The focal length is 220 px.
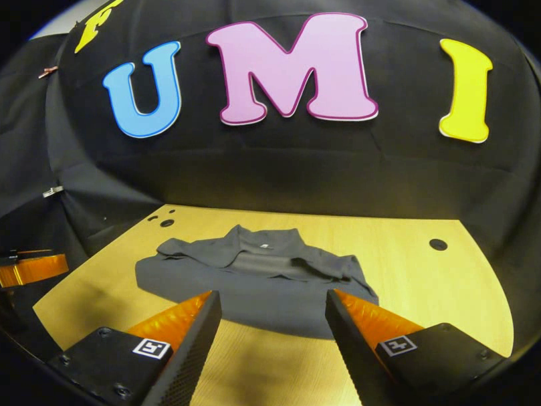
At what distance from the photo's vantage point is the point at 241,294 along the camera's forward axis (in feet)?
1.248

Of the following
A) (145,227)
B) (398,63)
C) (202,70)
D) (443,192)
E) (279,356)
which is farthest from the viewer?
(145,227)

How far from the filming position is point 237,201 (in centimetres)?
67.0

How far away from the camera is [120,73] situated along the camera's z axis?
397mm

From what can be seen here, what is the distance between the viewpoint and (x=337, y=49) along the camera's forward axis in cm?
30.3

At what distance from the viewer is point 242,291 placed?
0.389 m

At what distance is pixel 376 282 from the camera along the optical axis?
1.162 ft

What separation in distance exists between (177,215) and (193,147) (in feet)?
1.032

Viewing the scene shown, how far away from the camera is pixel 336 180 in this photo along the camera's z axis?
52.0 centimetres

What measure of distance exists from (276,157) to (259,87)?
19.7 cm

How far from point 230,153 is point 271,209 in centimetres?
22.9

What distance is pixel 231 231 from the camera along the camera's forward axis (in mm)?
575

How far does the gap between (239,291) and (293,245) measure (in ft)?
0.601

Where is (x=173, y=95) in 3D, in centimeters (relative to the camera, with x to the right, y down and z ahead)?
(-24.4, -30.7, 43.9)

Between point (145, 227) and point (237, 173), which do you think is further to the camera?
point (145, 227)

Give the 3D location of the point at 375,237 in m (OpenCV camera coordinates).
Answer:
(0.266, 0.098, 0.492)

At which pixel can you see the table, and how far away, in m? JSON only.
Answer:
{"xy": [441, 285], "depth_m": 0.294}

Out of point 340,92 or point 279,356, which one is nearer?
point 279,356
